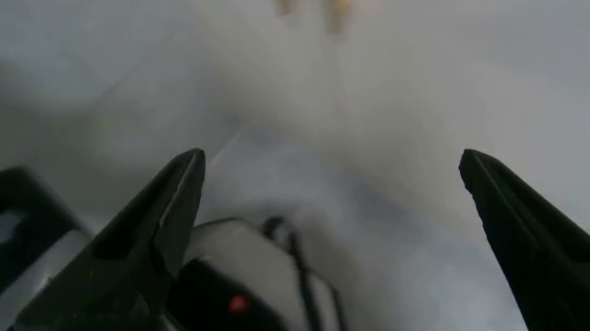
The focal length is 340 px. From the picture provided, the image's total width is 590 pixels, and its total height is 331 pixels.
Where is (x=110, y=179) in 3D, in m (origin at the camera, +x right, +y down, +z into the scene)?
(-0.460, 0.035, 0.877)

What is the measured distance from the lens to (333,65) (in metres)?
0.627

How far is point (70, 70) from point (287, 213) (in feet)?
1.845

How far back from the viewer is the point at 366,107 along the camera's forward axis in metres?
0.673

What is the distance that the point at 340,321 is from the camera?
1.819 feet

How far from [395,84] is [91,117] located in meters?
0.651

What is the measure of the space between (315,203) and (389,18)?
51.9cm

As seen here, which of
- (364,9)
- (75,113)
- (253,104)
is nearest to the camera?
(364,9)

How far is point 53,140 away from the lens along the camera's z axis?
2.445 feet

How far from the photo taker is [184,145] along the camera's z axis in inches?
38.70

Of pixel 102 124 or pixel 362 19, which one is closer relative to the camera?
pixel 362 19

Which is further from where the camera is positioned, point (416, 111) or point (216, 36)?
point (216, 36)

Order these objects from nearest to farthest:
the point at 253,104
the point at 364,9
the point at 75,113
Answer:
the point at 364,9 → the point at 75,113 → the point at 253,104

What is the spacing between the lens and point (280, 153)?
3.199 feet

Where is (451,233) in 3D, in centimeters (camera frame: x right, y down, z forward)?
(35.2, 15.3, 76.1)

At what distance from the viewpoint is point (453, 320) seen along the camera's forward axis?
0.677 m

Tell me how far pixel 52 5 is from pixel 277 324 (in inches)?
26.88

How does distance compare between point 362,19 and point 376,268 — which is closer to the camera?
point 362,19

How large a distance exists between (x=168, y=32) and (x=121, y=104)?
0.197 m

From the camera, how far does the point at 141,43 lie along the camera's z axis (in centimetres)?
77.9

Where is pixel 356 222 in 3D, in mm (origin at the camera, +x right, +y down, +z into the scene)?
(150, 138, 827)

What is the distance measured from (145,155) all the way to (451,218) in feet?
2.543

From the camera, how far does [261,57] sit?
78.3cm
